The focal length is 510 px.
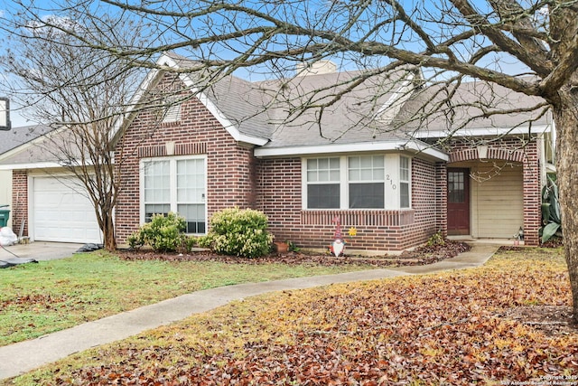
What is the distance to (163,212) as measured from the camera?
1473cm

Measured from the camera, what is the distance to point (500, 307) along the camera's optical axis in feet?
21.2

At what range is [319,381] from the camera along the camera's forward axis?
4.31 meters

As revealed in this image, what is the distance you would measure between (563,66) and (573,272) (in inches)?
83.7

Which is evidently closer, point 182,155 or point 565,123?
point 565,123

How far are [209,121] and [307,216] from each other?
3696 millimetres

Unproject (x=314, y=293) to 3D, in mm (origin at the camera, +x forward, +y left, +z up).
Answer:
(8047, -404, -1574)

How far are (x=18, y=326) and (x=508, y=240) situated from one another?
14851 millimetres

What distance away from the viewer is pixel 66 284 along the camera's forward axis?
9.24 meters

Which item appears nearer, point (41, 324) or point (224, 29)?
point (224, 29)

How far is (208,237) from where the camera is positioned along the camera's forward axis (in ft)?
43.9

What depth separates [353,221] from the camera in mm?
13305

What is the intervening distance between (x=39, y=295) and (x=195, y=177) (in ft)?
21.5

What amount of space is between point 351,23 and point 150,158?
11.0 m

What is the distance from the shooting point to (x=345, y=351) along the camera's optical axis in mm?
5133

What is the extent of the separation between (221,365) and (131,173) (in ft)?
37.0

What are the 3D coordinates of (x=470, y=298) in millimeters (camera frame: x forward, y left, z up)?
(7141, -2523, -1472)

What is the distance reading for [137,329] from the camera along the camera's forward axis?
6.22m

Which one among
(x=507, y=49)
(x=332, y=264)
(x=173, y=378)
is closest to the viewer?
(x=173, y=378)

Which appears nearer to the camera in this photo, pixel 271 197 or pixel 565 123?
pixel 565 123

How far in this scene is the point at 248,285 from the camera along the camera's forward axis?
29.6 feet

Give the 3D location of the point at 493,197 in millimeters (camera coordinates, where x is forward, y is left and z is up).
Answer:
(17297, -6904, -152)

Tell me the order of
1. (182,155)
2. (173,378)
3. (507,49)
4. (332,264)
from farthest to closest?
(182,155) > (332,264) > (507,49) > (173,378)
